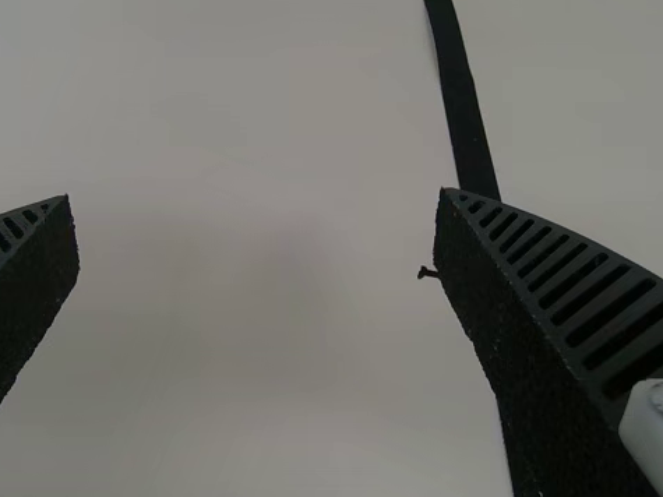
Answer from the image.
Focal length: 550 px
Operator: Which one is farther, camera-wise: the surface at (651,144) or the surface at (217,458)?
Robot: surface at (651,144)
Operator: For the surface at (364,358) and the surface at (127,99), whose distance to the camera is larger?
Robot: surface at (127,99)
Operator: need distance the surface at (651,144) to the surface at (404,56)
Give it in cm. Digits only.
Robot: 18.3
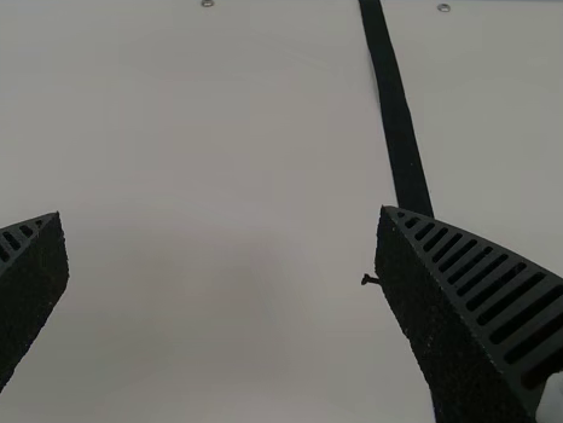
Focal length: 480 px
Operator: Which one is farther, camera-wise: the surface at (123,351) or the surface at (267,82)?
Robot: surface at (267,82)
Operator: For the surface at (179,96) and the surface at (436,210), whose distance to the camera is larger?
Robot: surface at (179,96)
Operator: need distance the surface at (123,351) to the surface at (179,96)
Give it in cm. Digits only.
Robot: 23.9
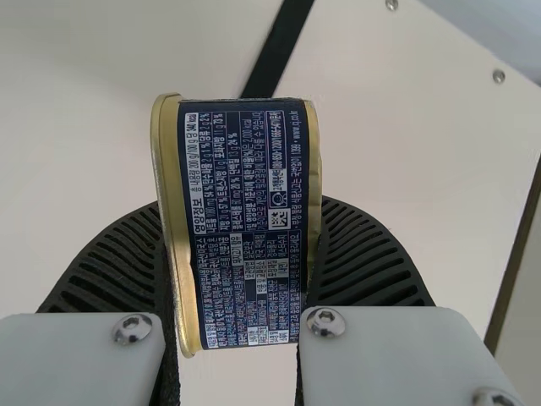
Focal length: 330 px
Operator: Which one is farther, camera-wise: the surface at (79,117) or the surface at (489,19)?
Robot: surface at (489,19)
Operator: For the surface at (80,23) and the surface at (367,150), whose distance to the camera is larger?
Robot: surface at (367,150)
Operator: need distance the surface at (80,23) to the surface at (489,19)
Give it in cm. Digits only.
Robot: 39.2
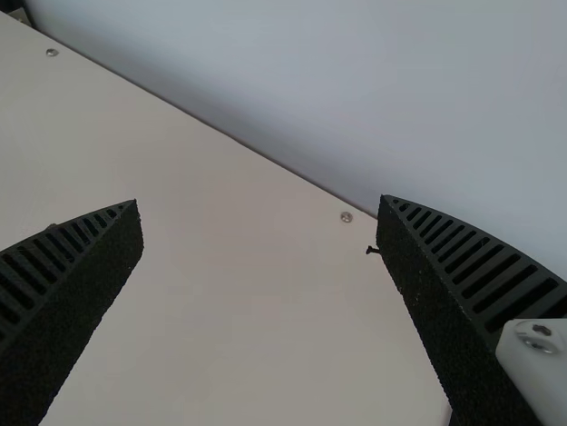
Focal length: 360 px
Operator: Which one is farther, camera-wise: the surface at (228,207) or the surface at (104,44)?
Robot: surface at (104,44)
Operator: For the surface at (137,408) and the surface at (147,61), whose distance to the camera is larger?
Robot: surface at (147,61)
Operator: need distance the surface at (137,408) to the surface at (147,61)
Give it in cm. Digits only.
Robot: 43.1
